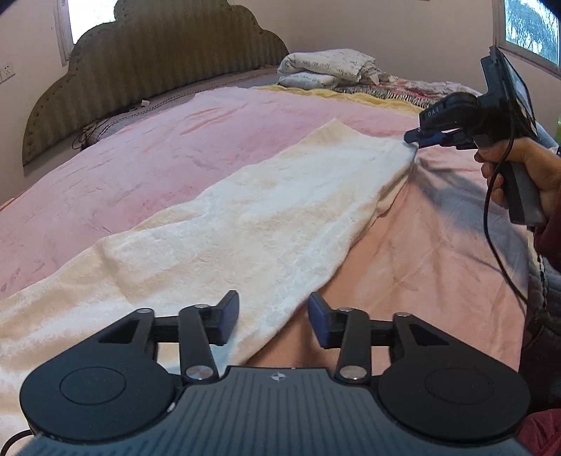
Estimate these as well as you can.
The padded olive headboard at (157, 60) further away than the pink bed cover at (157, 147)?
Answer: Yes
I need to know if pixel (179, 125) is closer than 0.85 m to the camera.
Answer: Yes
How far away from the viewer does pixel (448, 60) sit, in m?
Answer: About 1.180 m
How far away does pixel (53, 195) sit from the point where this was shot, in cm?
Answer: About 37.0 cm
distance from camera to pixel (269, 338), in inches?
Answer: About 5.9 in
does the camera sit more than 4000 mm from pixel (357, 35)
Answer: No
